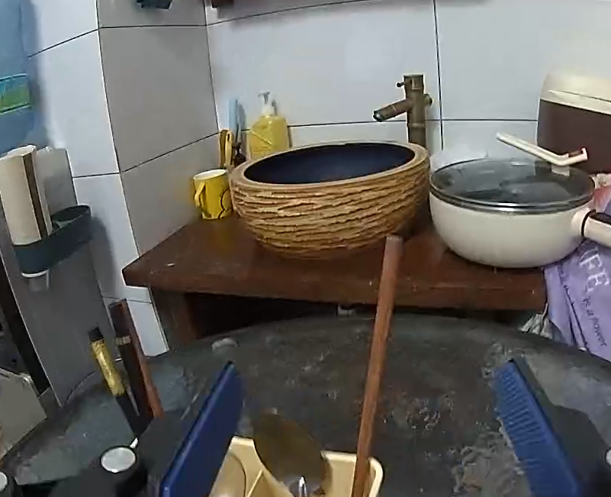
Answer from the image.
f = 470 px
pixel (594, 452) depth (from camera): 7cm
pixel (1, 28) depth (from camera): 74cm
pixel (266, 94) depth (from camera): 114cm
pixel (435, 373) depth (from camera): 51cm
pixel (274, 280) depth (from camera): 80cm
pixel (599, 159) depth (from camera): 72cm
